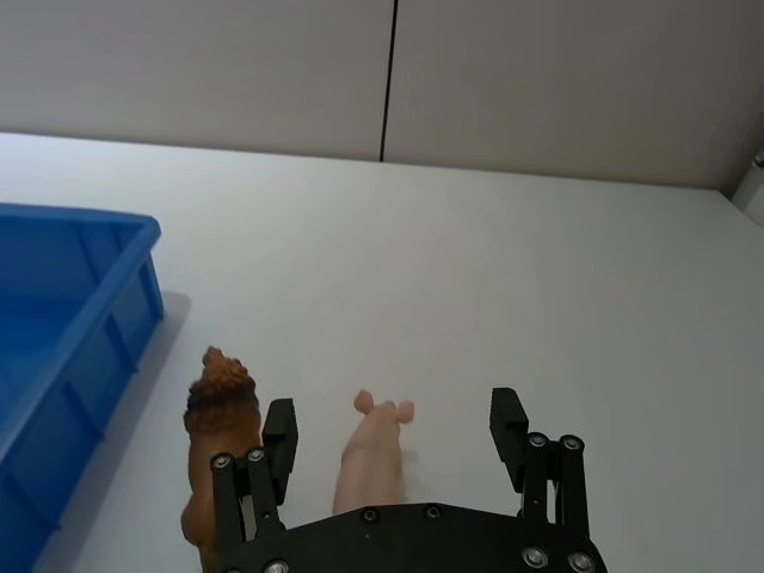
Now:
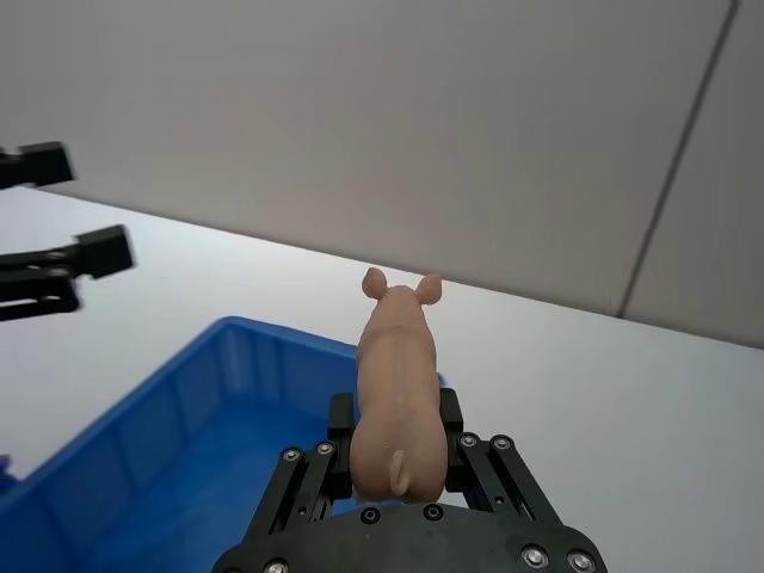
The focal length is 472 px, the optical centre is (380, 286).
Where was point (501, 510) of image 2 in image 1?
on the gripper
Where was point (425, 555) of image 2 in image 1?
on the gripper
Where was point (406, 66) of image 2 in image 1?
out of view
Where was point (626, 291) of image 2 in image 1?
[379, 134]
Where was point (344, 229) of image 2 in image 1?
[74, 105]
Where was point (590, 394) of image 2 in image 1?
[343, 228]
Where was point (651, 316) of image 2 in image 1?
[406, 156]
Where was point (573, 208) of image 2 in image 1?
[312, 50]
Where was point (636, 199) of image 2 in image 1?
[369, 34]
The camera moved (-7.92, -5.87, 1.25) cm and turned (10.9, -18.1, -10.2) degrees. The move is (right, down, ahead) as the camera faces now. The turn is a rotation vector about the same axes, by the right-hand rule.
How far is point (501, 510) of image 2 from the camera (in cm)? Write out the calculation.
Same point in image 1: it moves with the camera, so can't triangulate
Depth by eye ≈ 11.5 cm
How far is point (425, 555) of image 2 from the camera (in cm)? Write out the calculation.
Same point in image 1: it moves with the camera, so can't triangulate
Depth by eye ≈ 9.4 cm
